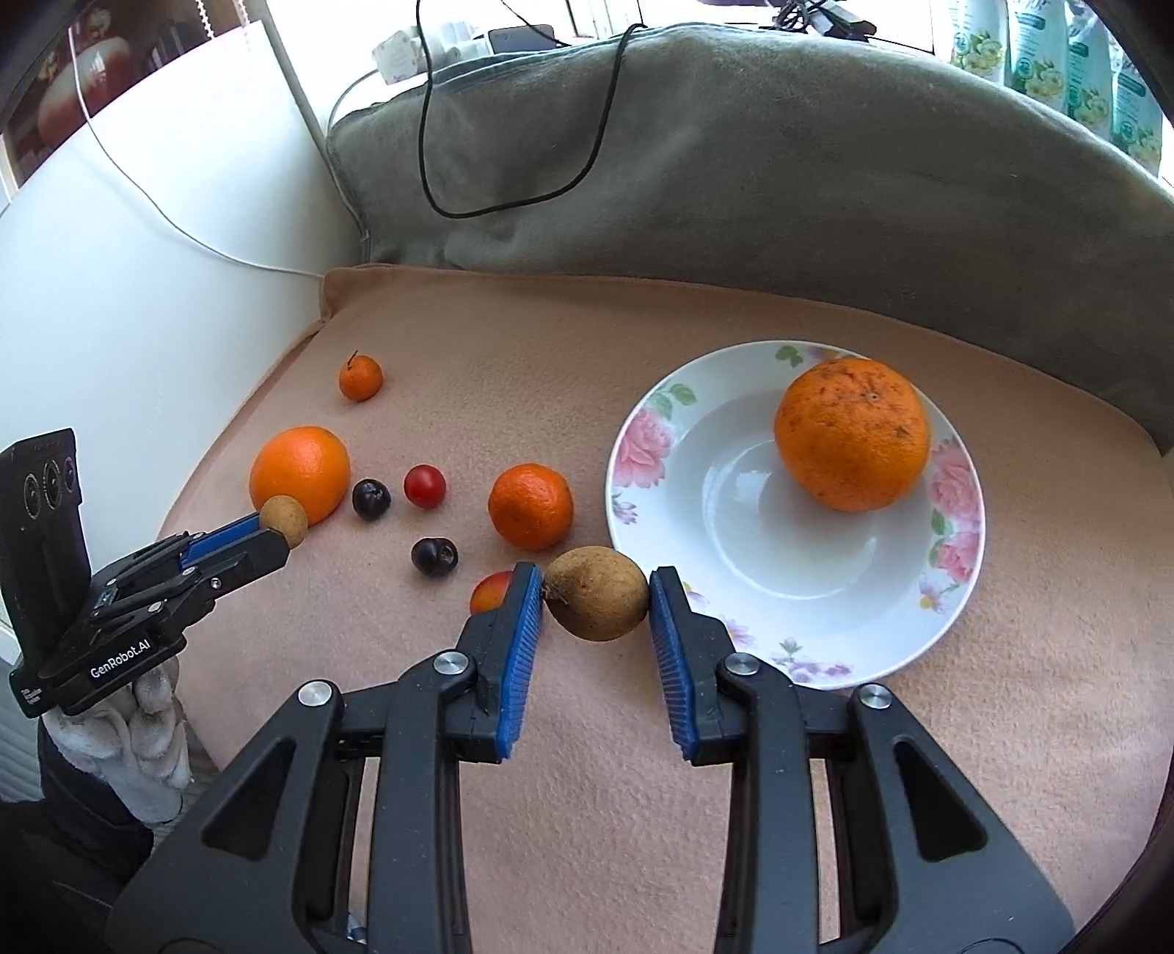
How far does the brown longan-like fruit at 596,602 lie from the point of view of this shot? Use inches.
4.3

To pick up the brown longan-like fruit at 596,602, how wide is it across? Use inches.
1.1

